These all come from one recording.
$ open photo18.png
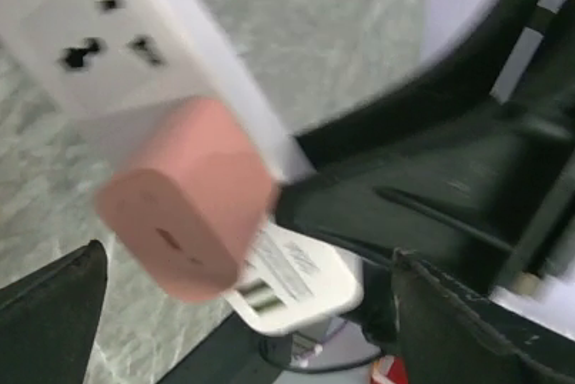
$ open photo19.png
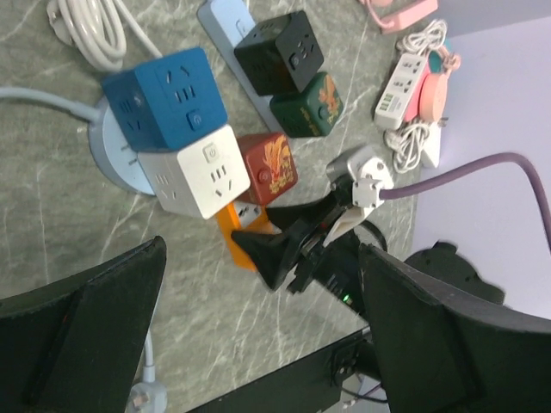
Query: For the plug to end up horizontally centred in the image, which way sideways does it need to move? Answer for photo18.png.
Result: Right
